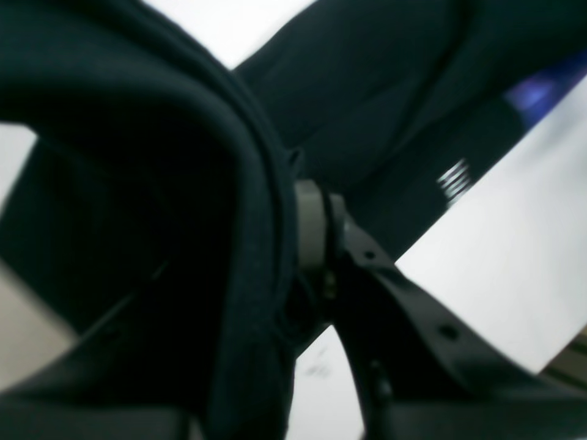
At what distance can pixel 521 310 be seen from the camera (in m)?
0.209

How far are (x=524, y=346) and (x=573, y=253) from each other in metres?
0.068

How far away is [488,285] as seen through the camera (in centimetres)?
20.8

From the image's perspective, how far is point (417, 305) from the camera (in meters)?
0.069

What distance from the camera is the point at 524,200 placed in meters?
0.215

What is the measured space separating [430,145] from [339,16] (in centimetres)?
8.5

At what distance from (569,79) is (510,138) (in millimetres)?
58

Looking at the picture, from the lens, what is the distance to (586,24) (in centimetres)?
20.1

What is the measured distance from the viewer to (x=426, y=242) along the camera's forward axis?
0.206 metres

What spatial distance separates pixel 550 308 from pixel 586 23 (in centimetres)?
17.5

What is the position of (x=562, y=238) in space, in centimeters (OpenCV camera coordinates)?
(17.3, 1.2, 21.6)

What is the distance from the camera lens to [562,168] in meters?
0.218

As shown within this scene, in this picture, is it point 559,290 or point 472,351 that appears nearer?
point 472,351

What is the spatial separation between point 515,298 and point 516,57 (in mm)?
146

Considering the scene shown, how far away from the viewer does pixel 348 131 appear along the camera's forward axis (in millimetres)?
175

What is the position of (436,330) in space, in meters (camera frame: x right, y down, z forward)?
(0.027, 0.021, 0.062)

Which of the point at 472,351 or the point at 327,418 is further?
the point at 327,418

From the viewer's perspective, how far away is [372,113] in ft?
0.578

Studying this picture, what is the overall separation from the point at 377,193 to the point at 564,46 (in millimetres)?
151

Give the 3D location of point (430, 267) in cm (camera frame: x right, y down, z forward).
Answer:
(8.4, 3.0, 20.6)

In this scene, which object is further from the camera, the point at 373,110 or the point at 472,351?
the point at 373,110
